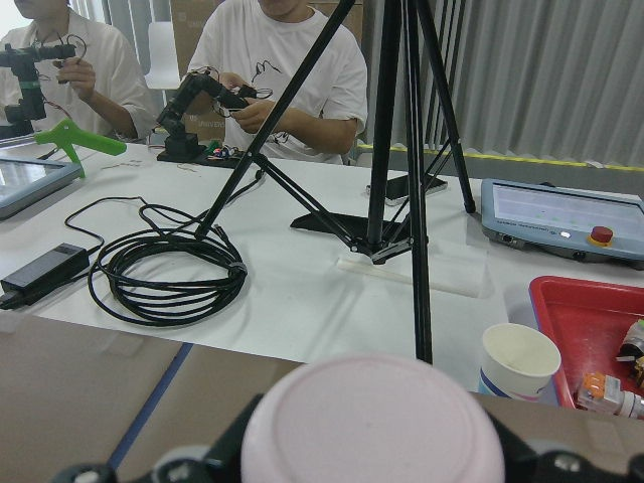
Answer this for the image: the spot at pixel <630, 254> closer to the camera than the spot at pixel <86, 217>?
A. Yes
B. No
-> A.
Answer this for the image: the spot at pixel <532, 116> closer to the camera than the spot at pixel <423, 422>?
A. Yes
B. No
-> B.
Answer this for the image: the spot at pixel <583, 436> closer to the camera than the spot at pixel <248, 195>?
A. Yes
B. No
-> A.
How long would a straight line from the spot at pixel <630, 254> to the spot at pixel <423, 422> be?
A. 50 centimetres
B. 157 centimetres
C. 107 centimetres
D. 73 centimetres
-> D.
